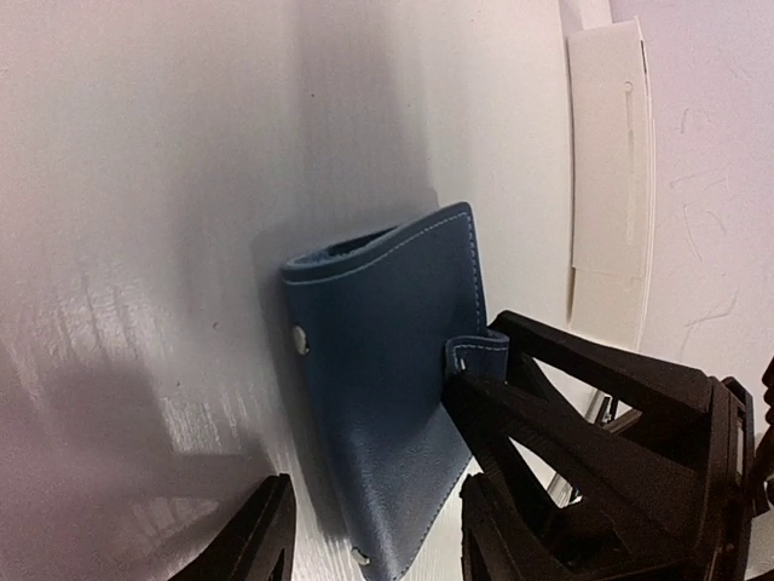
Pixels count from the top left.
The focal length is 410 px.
Estimate the sideways and vertical offset of the wallet seen at (388, 309) from the gripper's line of sight. Use a full sentence. The alignment correction needed for the wallet seen at (388, 309) in the end effector's frame is 0.3 cm to the right and 3.9 cm up.
From the tips of the fingers, how far forward along the approach axis is the wallet seen at (388, 309)? Use a full sentence. Depth-wise, along the approach, the wallet seen at (388, 309) lies in front of the fingers by 2.6 cm.
